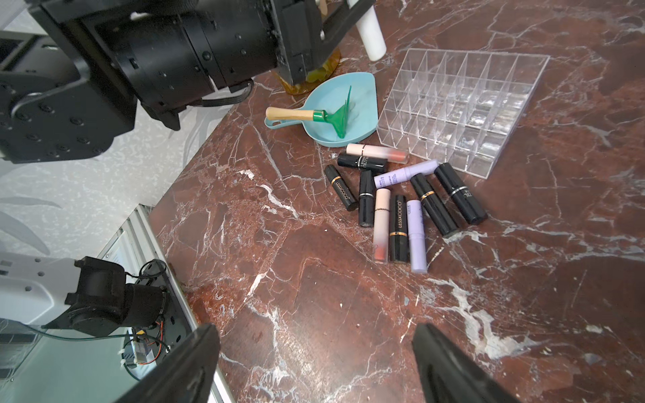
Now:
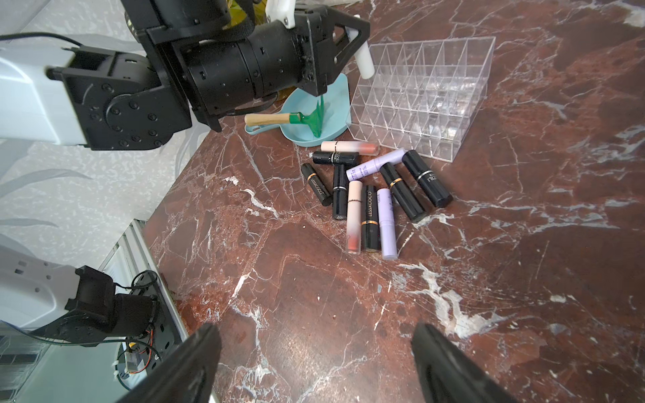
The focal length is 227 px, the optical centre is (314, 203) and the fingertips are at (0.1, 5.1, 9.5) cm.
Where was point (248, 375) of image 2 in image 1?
[265, 376]
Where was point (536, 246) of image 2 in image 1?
[573, 274]
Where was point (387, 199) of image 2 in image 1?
[417, 211]
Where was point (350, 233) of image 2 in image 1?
[378, 242]
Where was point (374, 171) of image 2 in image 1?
[403, 180]
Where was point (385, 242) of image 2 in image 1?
[415, 255]
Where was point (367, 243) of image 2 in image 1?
[395, 255]
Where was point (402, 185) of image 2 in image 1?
[435, 199]
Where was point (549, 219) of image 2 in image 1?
[588, 247]
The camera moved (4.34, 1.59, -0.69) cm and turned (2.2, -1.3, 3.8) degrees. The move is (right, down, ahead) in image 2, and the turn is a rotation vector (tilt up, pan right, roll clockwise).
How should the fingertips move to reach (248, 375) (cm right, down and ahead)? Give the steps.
Match in image 1: (265, 376)
Lens distortion: small
Without the rotation = (265, 376) rotated by (-2.2, 1.3, -3.8) degrees = (281, 392)
Parallax in x = 281 - 248 = 33 px
Pixels from centre = 281 - 314 = -33 px
Depth = (focal length × move right - pixels from centre × move ahead) / parallax = (227 × 4.34 - (-33) × (-0.69)) / 33 = (985.18 - 22.77) / 33 = 962.41 / 33 = 29.2 cm
Right of the camera ≈ -8.6 cm
Down from the camera ≈ 20.7 cm
From the fingertips = (right, down, depth) - fingertips = (-8.6, 20.7, 29.2) - (0.1, 5.1, 9.5) = (-8.7, 15.6, 19.7) cm
If I closed now, would that point be between the fingertips? no
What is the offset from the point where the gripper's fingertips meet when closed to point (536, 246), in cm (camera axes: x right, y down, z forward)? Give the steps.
Match in image 1: (573, 274)
Lens distortion: small
Without the rotation = (573, 274) rotated by (-2.2, 1.3, -3.8) degrees = (593, 267)
Parallax in x = 593 - 536 = 57 px
Pixels from centre = 593 - 314 = 279 px
Depth = (focal length × move right - pixels from centre × move ahead) / parallax = (227 × 4.34 - 279 × (-0.69)) / 57 = (985.18 - (-192.51)) / 57 = 1177.69 / 57 = 20.7 cm
Right of the camera ≈ 20.3 cm
Down from the camera ≈ 3.7 cm
From the fingertips = (right, down, depth) - fingertips = (20.3, 3.7, 20.7) - (0.1, 5.1, 9.5) = (20.2, -1.4, 11.2) cm
If I closed now, would that point be between the fingertips? no
